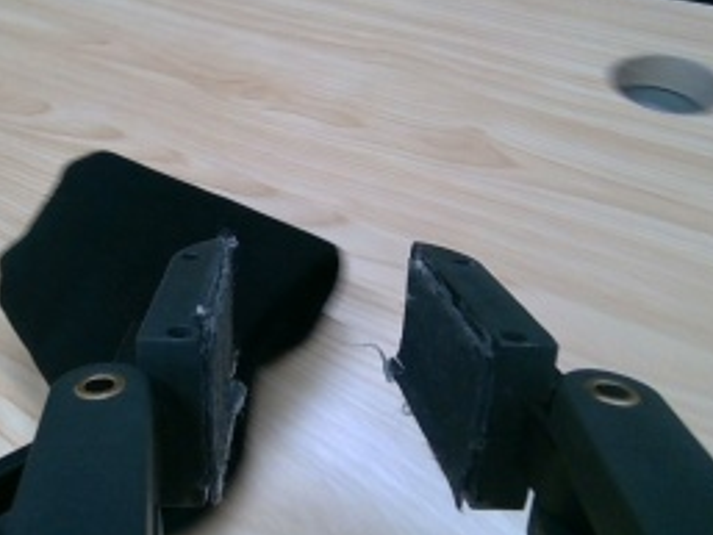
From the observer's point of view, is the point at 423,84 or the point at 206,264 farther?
the point at 423,84

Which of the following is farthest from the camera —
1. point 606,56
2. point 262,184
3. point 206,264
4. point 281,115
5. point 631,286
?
point 606,56

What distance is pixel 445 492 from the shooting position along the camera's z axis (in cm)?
17.0

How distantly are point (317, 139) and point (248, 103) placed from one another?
0.147 ft

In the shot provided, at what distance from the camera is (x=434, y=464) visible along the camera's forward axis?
6.91 inches

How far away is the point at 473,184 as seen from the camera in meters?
0.254

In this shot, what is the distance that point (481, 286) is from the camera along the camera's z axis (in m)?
0.080

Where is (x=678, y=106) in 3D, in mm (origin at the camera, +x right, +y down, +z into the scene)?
(144, -73, 295)

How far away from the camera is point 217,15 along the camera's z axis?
1.136 feet

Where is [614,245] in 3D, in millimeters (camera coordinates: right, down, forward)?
(92, -8, 234)

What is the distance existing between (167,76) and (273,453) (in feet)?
0.704

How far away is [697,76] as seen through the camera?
31.3 cm

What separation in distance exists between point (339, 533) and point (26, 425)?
102mm

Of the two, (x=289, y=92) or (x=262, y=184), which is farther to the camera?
(x=289, y=92)

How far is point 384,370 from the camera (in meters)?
0.195

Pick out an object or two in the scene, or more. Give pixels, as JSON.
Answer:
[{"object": "cloth", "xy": [115, 250]}]

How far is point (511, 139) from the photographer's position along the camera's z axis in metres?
0.273
